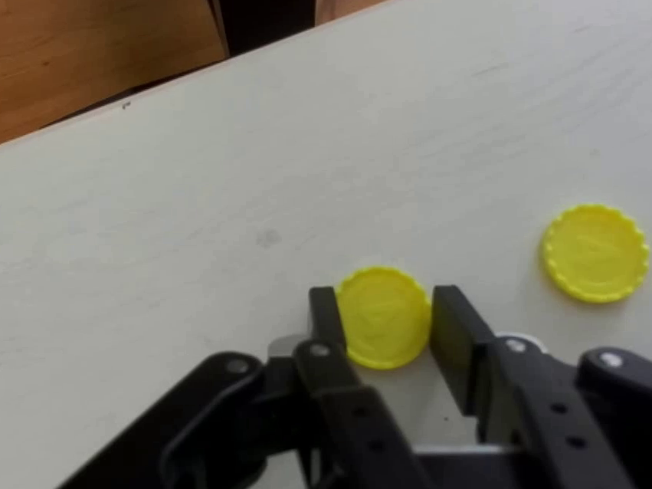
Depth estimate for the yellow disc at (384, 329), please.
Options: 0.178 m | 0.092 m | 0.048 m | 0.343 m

0.178 m

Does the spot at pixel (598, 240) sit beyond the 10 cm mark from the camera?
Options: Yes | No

Yes

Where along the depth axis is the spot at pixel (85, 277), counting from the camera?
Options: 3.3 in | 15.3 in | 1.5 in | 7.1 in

7.1 in

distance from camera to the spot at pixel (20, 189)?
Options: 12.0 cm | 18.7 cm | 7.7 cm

18.7 cm

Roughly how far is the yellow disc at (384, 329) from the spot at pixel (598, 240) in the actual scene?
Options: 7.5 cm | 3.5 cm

7.5 cm

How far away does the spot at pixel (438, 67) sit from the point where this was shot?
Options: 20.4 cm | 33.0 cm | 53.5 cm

20.4 cm

